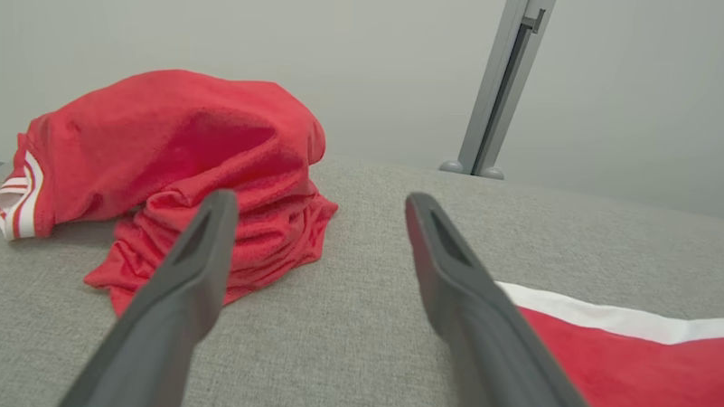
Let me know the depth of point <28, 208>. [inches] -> 10.2 in
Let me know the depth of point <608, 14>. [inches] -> 25.2 in
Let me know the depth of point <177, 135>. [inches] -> 9.1 in
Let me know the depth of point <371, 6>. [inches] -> 25.5 in
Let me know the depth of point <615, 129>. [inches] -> 28.8 in
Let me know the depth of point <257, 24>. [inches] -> 26.4 in
